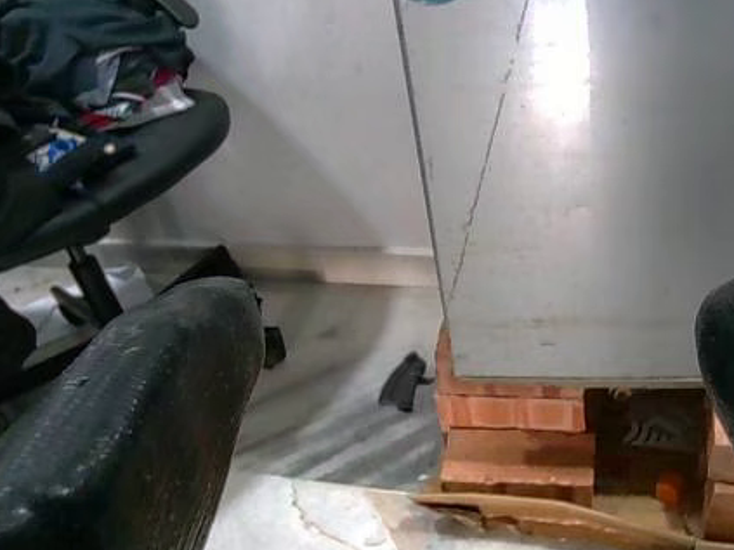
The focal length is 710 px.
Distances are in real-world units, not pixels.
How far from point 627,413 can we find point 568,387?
0.254 metres

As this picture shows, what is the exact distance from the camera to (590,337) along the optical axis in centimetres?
79.4

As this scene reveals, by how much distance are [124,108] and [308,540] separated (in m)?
0.675

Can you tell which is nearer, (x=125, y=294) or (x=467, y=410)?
(x=467, y=410)

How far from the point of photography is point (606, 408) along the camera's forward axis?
105.8cm

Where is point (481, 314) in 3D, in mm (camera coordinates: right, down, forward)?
(134, 46, 816)

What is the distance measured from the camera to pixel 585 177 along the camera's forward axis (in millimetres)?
679

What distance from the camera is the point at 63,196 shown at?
0.960 metres

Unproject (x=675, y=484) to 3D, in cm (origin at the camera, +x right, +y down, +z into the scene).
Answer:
(41.6, 28.4, 91.6)

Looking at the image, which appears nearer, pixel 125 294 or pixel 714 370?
pixel 714 370

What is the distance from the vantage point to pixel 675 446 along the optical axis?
978 mm

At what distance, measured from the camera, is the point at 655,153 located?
0.647 metres

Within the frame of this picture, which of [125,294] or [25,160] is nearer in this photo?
[25,160]

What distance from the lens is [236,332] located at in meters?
0.094

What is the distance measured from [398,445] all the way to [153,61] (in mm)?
693

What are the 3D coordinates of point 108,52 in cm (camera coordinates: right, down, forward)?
(-36.8, -31.9, 105.8)

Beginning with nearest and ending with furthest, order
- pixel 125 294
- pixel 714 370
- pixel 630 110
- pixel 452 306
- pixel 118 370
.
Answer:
pixel 118 370, pixel 714 370, pixel 630 110, pixel 452 306, pixel 125 294

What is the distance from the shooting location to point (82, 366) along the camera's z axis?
74mm

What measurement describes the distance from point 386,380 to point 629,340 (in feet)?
1.771

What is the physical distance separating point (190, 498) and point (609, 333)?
0.768m

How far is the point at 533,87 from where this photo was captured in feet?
2.092

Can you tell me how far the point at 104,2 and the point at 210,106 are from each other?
0.209 metres

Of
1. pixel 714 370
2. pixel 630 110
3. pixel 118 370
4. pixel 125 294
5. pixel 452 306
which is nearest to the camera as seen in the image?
pixel 118 370
